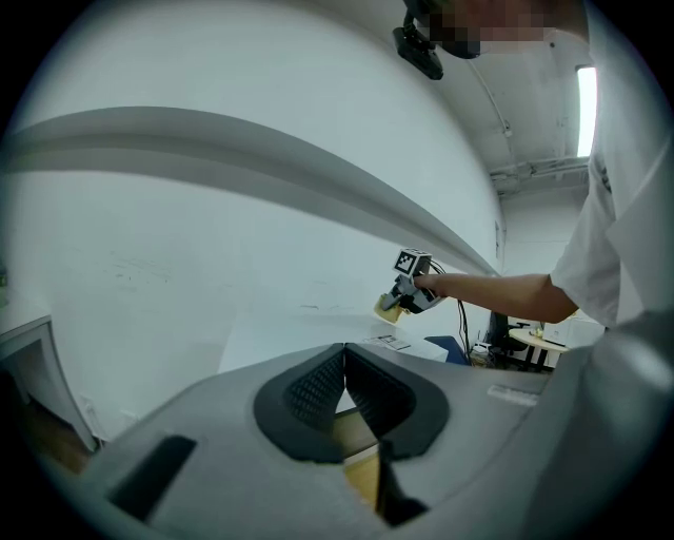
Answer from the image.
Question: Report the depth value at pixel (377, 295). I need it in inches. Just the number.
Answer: 30.0

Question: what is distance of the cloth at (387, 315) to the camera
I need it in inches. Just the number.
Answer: 18.3

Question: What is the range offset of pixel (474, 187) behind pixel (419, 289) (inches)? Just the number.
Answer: 31.5

